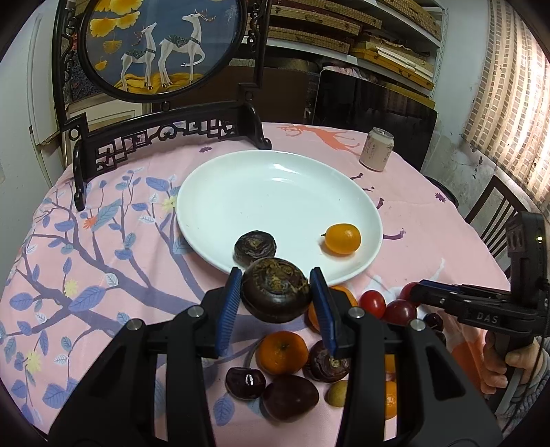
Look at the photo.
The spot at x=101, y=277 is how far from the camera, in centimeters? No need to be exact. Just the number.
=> 17
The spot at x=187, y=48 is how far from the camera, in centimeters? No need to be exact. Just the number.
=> 25
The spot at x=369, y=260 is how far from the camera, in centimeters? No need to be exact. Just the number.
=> 19
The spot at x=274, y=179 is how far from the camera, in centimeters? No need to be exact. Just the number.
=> 33
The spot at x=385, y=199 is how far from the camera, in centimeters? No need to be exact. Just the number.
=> 35
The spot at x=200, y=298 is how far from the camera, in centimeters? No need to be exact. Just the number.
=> 18
